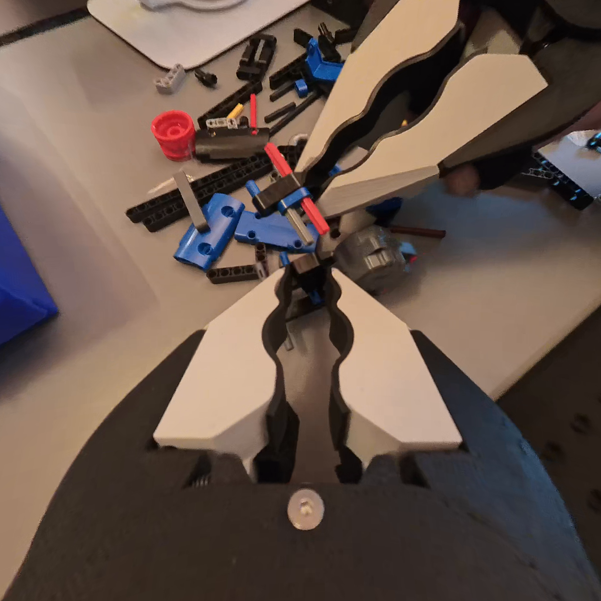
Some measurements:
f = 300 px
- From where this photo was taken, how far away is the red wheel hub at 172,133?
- It's about 23.0 centimeters away.
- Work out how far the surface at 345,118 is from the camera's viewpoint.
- About 12.7 centimeters from the camera.
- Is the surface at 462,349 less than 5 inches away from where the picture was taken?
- No
